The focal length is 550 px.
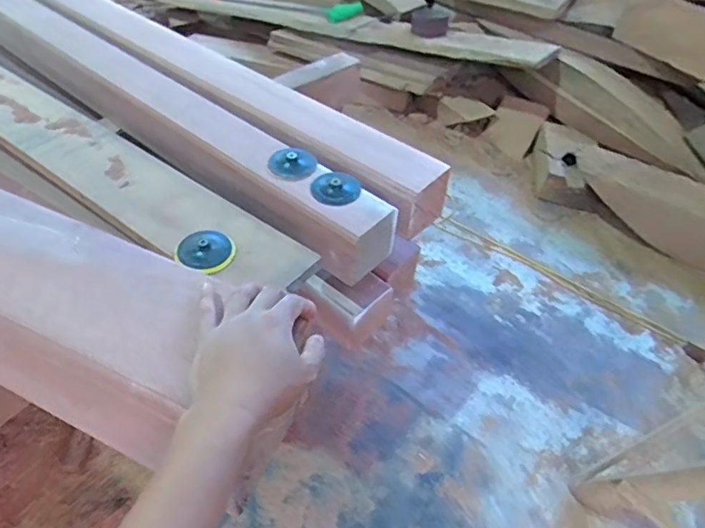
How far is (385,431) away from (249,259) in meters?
0.83

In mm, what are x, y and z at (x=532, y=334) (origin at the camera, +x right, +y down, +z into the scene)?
(681, 274, 2209)

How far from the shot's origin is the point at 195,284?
1.779 ft

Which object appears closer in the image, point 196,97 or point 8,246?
point 8,246

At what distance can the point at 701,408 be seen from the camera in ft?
6.42

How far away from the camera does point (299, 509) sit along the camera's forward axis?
1.61 m

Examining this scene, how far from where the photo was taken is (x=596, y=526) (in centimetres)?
167.2

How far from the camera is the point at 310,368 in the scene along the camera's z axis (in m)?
0.47

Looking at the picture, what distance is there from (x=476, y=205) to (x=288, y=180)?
150.0 centimetres

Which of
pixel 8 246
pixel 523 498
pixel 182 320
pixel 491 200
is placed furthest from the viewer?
pixel 491 200

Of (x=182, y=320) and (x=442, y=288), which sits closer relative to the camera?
(x=182, y=320)

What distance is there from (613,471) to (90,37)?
2.36 metres

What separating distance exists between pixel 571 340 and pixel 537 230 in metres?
0.66

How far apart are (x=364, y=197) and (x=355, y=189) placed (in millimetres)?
32

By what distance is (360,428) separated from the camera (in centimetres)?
182.3

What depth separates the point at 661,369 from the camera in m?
2.11

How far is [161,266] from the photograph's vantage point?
0.56m

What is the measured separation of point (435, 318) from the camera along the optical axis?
7.258 ft

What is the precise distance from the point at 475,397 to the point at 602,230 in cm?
120.7

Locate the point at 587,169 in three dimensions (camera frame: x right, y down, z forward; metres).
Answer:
(1.046, -0.424, 2.652)

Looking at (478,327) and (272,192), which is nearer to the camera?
(272,192)

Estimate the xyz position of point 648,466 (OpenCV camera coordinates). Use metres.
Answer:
(0.873, 0.608, 1.745)

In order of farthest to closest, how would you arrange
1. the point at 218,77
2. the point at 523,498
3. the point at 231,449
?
the point at 218,77, the point at 523,498, the point at 231,449
